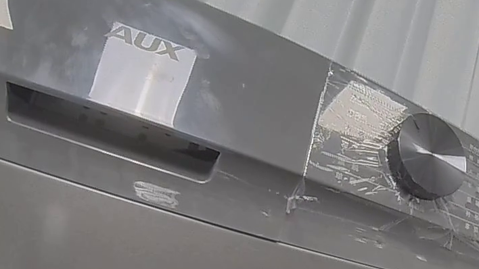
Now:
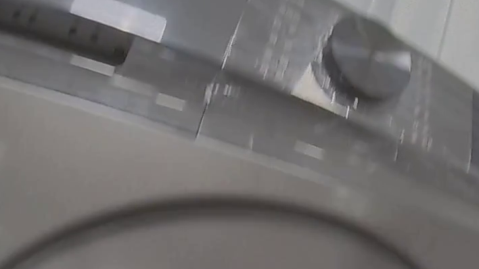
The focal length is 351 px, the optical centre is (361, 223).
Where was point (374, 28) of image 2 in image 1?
[434, 124]
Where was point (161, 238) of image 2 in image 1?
out of view
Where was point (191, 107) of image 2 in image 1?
[272, 215]
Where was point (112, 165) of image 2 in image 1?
out of view
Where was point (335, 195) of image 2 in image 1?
out of view
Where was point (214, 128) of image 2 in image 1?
[292, 233]
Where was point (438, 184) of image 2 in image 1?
out of view
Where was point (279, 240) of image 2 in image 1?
out of view
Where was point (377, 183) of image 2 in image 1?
out of view
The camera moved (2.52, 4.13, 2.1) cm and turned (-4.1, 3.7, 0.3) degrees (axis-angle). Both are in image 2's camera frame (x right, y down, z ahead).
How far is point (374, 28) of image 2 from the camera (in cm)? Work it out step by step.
Same point in image 1: (434, 124)
Lens distortion: too large to triangulate
Estimated depth ~ 20.4 cm
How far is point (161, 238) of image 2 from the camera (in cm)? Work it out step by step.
Same point in image 1: out of view, so can't triangulate
Estimated depth ~ 17.3 cm
